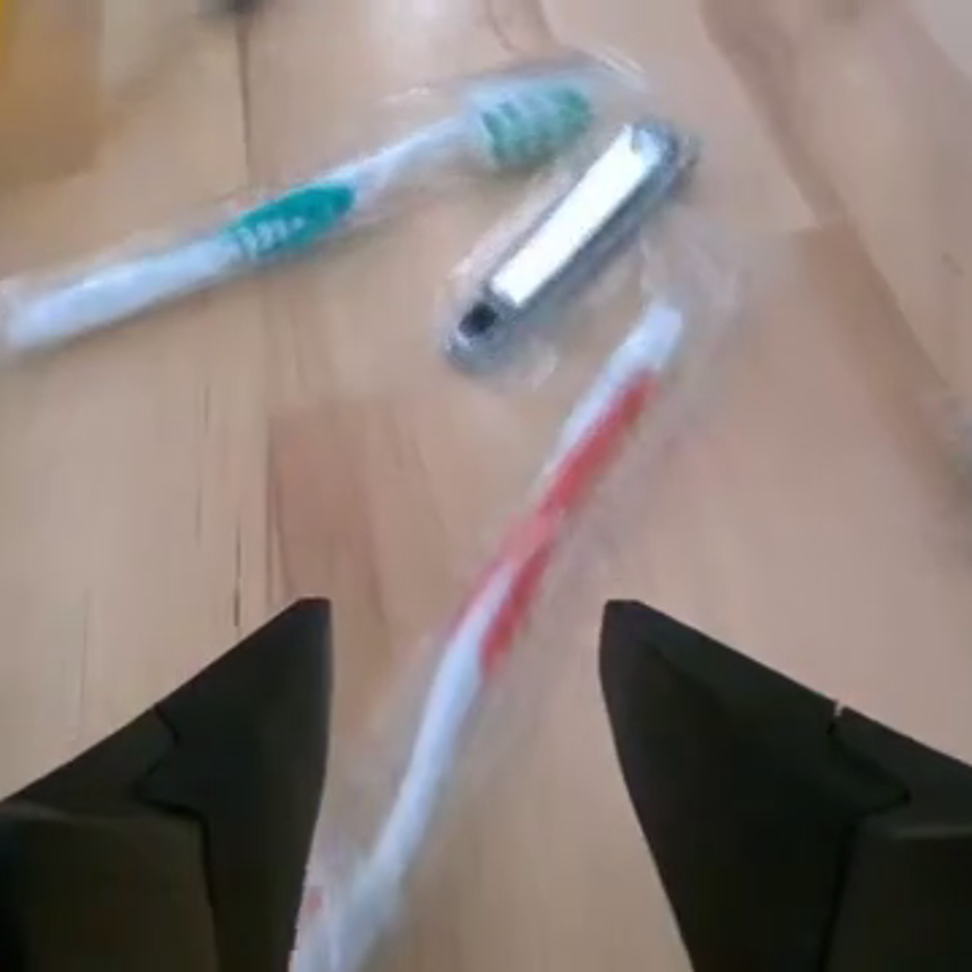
Compared with the fingertips, the red-and-white toothbrush at 522,552 sits off to the side by 0.015 m right.
Measured along the approach axis, the fingertips are short of the red-and-white toothbrush at 522,552 by 0.061 m.
